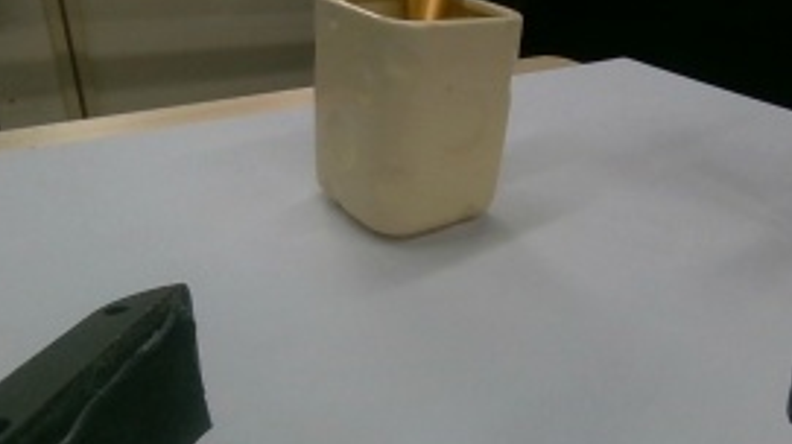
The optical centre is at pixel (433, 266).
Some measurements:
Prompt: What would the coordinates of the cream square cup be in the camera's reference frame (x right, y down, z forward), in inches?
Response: (-0.3, -3.2, 10.8)

